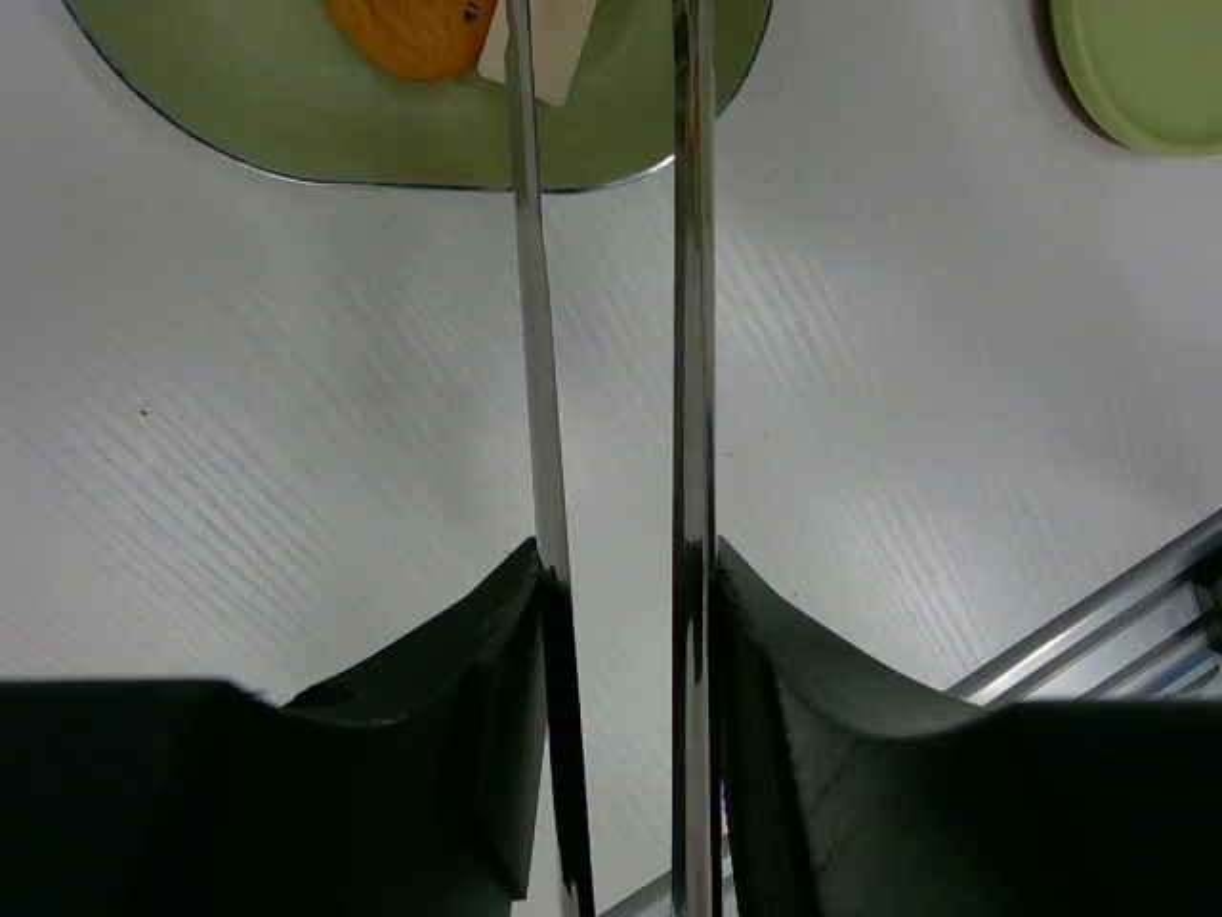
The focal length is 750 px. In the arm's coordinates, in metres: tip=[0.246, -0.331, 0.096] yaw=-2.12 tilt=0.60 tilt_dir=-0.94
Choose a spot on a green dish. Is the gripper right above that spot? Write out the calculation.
Green dish: pixel (287, 115)
Spot straight below the gripper: (563, 445)
Offset right in the image ≈ -0.061 m
Offset up in the image ≈ 0.087 m
Image right, in the arm's axes = (cos(yaw), sin(yaw)) = (cos(-2.12), sin(-2.12)) = (-0.522, -0.853)
Image up, in the arm's axes = (-sin(yaw), cos(yaw)) = (0.853, -0.522)
Move = offset right * image right + offset up * image up = -0.061 * (-0.522, -0.853) + 0.087 * (0.853, -0.522) = (0.106, 0.007) m
Goal = tip + move = (0.246, -0.331) + (0.106, 0.007) = (0.352, -0.324) m
Distance to move = sqrt(0.106^2 + 0.007^2) = 0.106 m
Lined up (within 0.02 m)? 0.106 >= 0.02, so no
